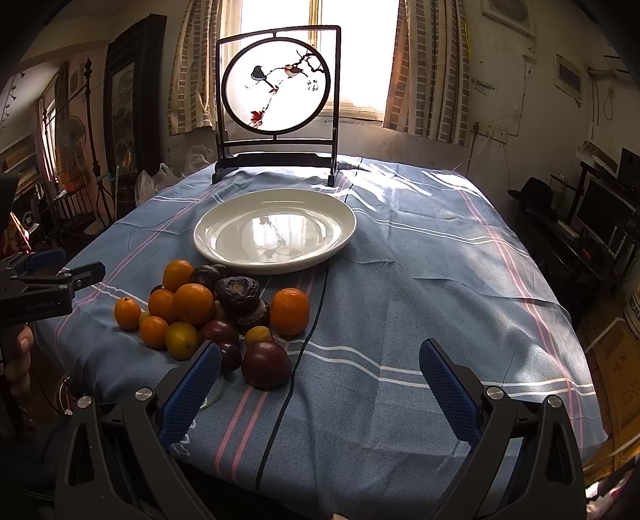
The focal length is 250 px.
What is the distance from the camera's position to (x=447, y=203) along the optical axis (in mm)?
539

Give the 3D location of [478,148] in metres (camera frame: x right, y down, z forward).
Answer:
(0.848, -0.673, 1.011)

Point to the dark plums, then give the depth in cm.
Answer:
(265,363), 18.1 cm

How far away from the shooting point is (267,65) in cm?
47.4

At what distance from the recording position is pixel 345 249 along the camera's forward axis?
0.361 m

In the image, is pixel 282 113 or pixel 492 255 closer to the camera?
pixel 492 255

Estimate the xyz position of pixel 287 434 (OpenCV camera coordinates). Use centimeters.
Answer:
(-2.5, 11.9, 15.2)

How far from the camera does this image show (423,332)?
24.1cm

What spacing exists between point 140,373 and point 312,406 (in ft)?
0.524

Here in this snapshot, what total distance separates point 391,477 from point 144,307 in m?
0.327

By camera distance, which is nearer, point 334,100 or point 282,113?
point 334,100

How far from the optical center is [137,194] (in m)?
1.093

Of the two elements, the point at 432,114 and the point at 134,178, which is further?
the point at 134,178

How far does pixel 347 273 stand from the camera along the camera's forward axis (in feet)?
1.038

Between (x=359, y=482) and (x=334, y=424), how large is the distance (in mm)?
51

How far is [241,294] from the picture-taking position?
8.97 inches

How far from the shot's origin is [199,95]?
985 millimetres

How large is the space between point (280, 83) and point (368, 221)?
47.0cm
